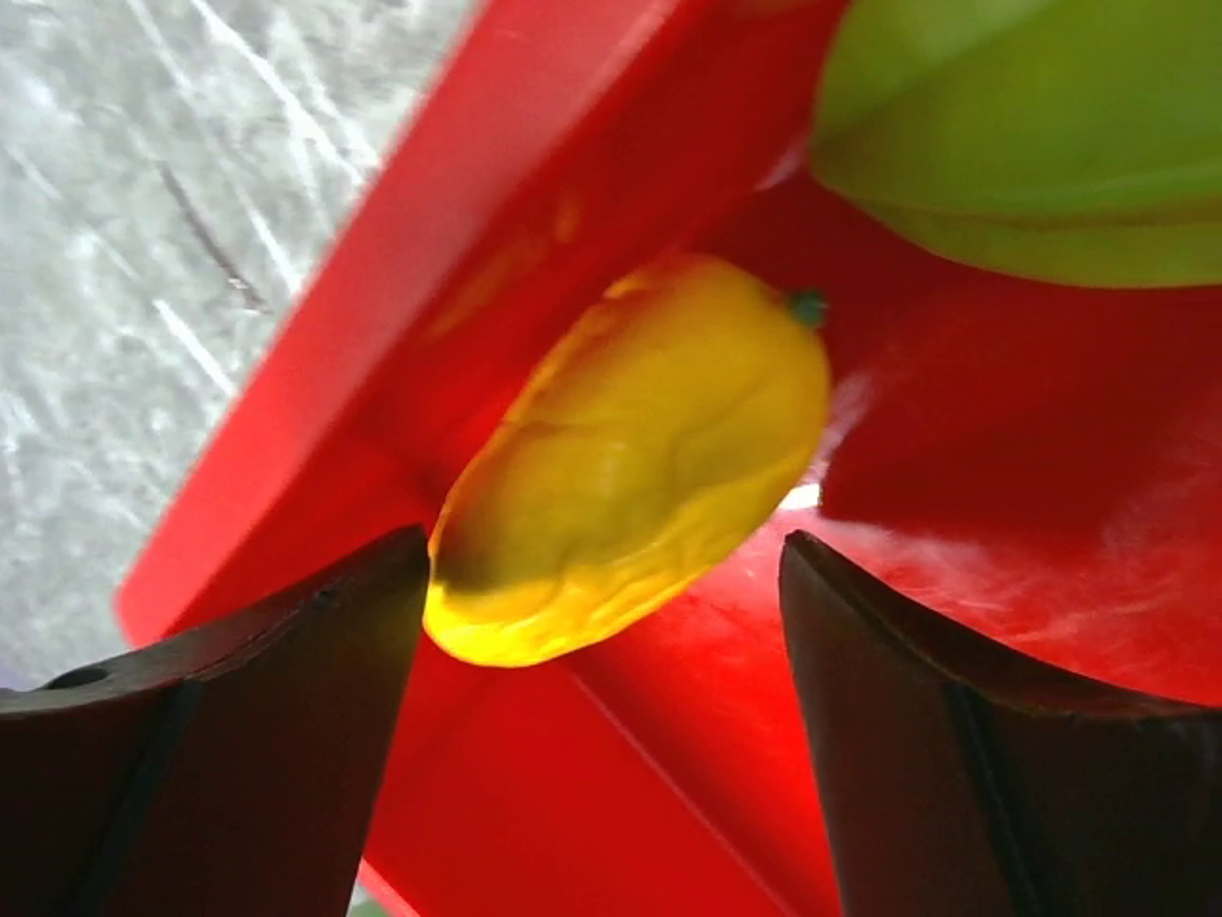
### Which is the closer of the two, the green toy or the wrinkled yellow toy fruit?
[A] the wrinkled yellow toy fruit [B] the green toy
B

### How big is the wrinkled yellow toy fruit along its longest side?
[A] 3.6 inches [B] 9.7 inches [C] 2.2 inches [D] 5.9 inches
A

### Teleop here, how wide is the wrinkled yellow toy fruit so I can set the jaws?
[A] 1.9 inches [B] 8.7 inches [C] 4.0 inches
A

